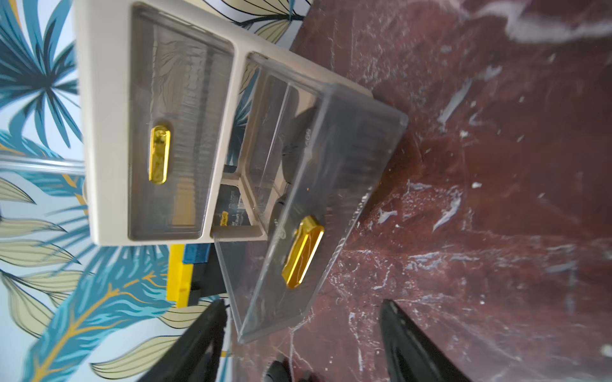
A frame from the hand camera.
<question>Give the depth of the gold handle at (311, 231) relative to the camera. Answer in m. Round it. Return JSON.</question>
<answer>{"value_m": 0.13}</answer>
